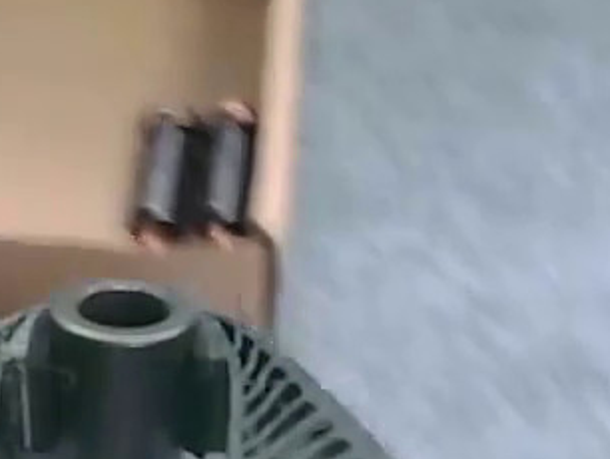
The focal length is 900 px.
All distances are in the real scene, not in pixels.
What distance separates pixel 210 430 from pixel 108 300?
0.023 metres

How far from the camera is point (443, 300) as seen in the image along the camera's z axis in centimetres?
26.4

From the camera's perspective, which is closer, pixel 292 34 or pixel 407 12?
pixel 292 34

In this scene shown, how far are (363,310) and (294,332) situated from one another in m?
0.021

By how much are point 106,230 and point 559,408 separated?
0.136 meters

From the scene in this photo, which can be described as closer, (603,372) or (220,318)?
(220,318)

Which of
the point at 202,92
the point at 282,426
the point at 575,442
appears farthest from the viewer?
the point at 202,92

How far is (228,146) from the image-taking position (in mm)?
265

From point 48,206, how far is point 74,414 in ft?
0.553

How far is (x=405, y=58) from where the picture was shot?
320 millimetres

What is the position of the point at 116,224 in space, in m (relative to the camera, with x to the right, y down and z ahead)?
(-0.057, -0.001, 0.270)

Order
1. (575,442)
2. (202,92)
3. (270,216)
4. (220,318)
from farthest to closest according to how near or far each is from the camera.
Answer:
(202,92) > (575,442) > (270,216) > (220,318)

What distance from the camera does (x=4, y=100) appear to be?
297mm

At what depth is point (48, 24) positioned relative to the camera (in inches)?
12.54

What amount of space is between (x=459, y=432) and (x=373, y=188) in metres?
0.080

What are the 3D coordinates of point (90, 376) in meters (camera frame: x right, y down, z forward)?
(-0.027, 0.018, 0.112)

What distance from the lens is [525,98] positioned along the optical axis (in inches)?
12.22

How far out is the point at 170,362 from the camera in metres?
0.114

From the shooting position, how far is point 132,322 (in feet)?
0.413

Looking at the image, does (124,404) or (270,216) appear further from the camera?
(270,216)

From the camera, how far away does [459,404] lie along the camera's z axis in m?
0.247

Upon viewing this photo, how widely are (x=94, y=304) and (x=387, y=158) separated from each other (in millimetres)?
183

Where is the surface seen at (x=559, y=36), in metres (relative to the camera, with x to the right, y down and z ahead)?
(0.091, -0.069, 0.328)
